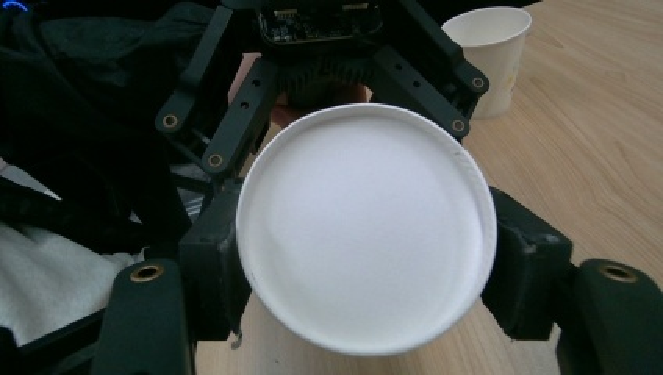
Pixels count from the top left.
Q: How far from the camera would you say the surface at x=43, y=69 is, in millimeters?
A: I'd estimate 271 millimeters.
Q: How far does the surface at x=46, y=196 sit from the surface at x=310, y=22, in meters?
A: About 0.322 meters apart.
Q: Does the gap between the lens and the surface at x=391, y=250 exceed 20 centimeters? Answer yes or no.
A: no
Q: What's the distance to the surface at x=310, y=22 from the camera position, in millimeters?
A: Estimated at 137 millimeters.
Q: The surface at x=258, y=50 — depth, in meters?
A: The depth is 0.143 meters.
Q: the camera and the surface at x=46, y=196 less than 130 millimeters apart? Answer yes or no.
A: no
